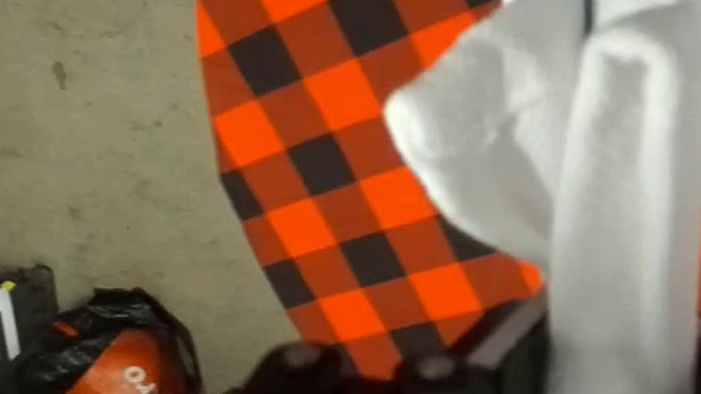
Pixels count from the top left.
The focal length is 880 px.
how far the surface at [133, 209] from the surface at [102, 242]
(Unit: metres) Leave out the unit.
0.13
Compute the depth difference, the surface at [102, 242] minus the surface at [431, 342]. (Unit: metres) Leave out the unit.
1.19
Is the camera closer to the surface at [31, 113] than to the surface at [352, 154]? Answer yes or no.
No
